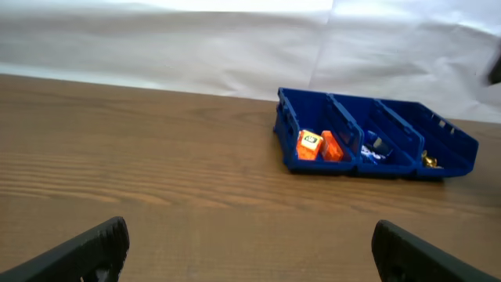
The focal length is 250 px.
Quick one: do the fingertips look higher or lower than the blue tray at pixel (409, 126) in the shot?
lower
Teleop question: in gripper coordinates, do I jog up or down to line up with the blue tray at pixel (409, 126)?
down
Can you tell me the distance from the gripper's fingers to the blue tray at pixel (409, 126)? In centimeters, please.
approx 40.6 centimeters
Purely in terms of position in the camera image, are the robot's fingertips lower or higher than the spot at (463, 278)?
higher
